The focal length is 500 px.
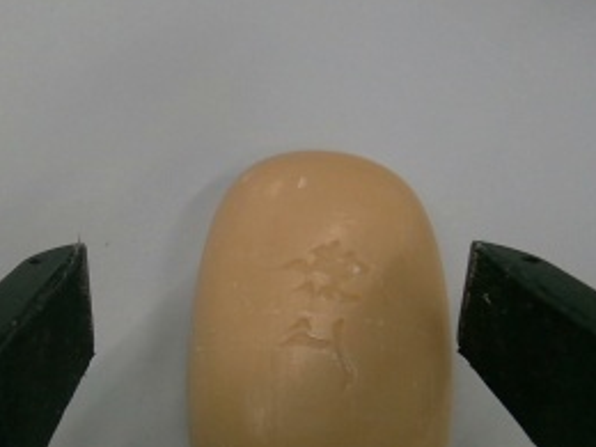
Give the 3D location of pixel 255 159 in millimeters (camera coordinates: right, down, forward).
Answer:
(-13, -19, 150)

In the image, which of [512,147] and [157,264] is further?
[512,147]

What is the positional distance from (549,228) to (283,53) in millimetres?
97

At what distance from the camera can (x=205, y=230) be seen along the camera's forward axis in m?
0.14

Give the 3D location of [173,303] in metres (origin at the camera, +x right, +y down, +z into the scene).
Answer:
(-0.033, 0.021, 0.128)

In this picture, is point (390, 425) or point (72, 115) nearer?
point (390, 425)

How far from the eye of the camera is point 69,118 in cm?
15.0

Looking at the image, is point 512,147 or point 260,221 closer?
point 260,221

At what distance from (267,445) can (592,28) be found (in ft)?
0.58

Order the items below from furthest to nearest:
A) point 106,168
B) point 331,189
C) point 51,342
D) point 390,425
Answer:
1. point 106,168
2. point 331,189
3. point 390,425
4. point 51,342

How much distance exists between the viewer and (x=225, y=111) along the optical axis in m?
0.16

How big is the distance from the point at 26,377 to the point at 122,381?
0.181 feet

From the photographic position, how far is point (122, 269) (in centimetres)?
13.0

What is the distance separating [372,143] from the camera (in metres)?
0.16

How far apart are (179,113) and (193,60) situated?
0.02m

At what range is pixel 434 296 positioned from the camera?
0.11 metres

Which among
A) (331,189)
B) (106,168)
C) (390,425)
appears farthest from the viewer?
(106,168)

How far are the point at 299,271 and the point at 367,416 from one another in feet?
0.11

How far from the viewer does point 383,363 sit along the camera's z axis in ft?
0.34

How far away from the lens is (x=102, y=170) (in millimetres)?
143

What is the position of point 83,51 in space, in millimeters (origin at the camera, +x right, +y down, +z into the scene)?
(-73, -59, 162)

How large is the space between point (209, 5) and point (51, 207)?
9.3 cm

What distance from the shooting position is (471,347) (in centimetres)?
9.9
